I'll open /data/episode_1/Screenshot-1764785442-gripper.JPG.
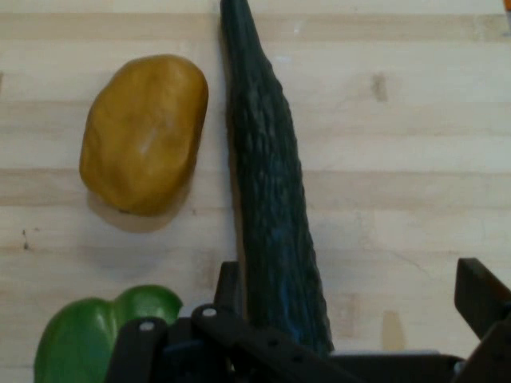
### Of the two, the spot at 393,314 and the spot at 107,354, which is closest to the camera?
spot at 107,354

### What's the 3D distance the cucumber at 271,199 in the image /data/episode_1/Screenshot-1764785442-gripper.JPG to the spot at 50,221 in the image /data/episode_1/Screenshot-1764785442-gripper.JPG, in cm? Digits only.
13.1

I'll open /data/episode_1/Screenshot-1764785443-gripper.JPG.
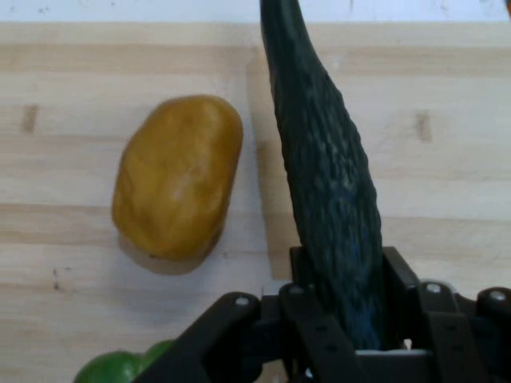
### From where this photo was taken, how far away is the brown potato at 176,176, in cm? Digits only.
23.4

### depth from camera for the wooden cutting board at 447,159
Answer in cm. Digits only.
28.7

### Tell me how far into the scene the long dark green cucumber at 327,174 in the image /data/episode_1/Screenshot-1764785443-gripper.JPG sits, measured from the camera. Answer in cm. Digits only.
16.6

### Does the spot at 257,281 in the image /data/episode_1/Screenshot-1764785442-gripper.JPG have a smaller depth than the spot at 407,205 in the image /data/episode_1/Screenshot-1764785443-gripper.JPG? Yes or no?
yes

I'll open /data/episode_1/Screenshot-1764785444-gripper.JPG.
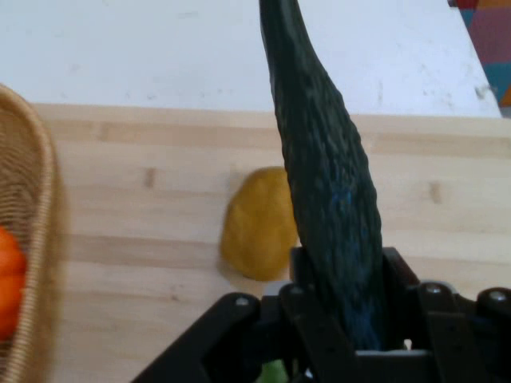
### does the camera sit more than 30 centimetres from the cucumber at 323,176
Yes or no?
no

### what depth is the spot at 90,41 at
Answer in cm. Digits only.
54.3

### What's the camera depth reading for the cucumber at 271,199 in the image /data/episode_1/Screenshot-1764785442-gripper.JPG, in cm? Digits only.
24.4

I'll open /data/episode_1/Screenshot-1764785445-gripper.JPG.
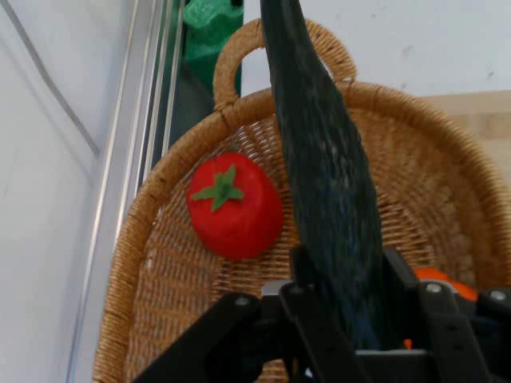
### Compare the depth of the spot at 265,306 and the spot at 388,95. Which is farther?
spot at 388,95

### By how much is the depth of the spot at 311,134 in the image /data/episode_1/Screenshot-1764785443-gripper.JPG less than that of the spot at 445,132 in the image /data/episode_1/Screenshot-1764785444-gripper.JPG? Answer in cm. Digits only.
26.3

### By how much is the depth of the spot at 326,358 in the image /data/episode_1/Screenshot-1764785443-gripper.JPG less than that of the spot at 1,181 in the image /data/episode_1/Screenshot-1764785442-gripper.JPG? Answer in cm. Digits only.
18.9

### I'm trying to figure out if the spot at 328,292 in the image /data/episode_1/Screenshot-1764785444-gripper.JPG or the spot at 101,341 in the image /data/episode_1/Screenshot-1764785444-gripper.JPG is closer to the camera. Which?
spot at 328,292 in the image /data/episode_1/Screenshot-1764785444-gripper.JPG

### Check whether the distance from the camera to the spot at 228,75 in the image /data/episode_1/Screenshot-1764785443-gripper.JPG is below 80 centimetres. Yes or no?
yes

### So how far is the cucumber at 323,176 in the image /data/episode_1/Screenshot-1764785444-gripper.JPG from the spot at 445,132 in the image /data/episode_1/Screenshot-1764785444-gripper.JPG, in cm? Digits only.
31.4

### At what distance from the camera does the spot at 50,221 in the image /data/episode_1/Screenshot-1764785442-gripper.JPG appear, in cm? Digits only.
27.9

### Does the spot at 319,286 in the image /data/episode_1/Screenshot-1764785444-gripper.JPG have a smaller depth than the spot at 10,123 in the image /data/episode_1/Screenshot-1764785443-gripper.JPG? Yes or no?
yes

